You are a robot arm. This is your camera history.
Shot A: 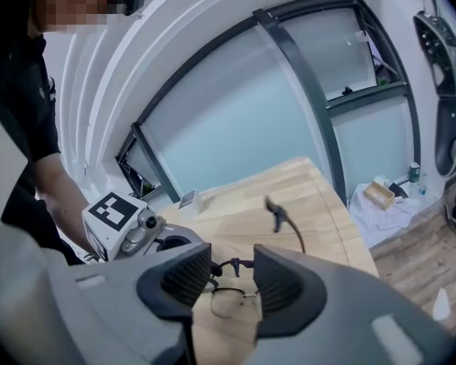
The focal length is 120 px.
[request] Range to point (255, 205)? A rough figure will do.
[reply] about 0.38 metres
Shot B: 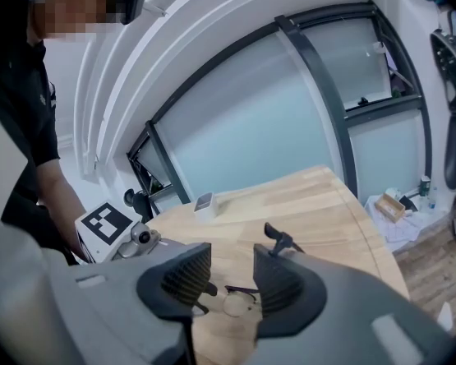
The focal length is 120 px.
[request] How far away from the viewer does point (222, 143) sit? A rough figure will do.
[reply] about 1.17 metres
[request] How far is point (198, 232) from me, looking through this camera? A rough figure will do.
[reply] about 0.48 metres
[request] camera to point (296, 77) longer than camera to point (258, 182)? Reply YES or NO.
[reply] NO
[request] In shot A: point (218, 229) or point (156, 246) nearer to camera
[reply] point (156, 246)
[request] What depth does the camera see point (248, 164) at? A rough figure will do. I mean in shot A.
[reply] about 1.11 metres
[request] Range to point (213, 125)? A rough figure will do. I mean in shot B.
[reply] about 1.13 metres
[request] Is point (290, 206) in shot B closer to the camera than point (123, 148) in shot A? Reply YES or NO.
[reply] YES
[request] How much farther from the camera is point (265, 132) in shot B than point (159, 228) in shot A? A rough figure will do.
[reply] 0.78 metres
